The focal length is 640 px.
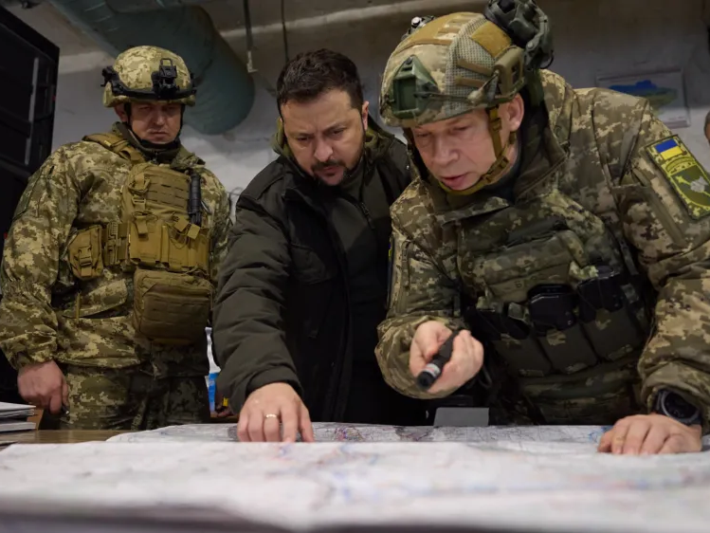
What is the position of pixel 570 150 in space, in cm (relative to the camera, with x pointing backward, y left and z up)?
(-107, -36, 19)

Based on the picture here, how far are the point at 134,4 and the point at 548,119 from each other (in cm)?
214

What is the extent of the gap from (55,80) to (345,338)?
158cm

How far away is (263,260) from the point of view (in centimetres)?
136

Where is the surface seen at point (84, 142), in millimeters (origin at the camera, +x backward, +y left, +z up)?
(-1859, 779, 357)

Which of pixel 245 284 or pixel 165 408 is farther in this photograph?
pixel 165 408

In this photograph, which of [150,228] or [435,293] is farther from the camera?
[150,228]

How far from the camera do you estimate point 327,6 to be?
3467 millimetres

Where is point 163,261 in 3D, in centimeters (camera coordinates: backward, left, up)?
(-174, 52, 1)

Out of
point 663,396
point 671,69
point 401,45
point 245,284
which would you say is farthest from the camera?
point 671,69

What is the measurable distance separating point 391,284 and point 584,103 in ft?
1.51

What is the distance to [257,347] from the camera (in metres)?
1.14

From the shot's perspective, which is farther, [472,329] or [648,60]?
[648,60]

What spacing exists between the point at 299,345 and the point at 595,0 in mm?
2659

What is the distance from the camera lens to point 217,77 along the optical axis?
127 inches

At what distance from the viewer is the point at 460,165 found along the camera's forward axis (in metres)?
1.03

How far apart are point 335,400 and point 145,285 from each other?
0.59 meters

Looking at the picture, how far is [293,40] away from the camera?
3.59m

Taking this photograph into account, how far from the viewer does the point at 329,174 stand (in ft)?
4.63

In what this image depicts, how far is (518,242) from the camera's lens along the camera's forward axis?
1076mm

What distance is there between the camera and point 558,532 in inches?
15.2

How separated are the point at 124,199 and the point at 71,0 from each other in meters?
1.28

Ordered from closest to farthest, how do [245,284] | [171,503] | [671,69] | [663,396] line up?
[171,503] < [663,396] < [245,284] < [671,69]
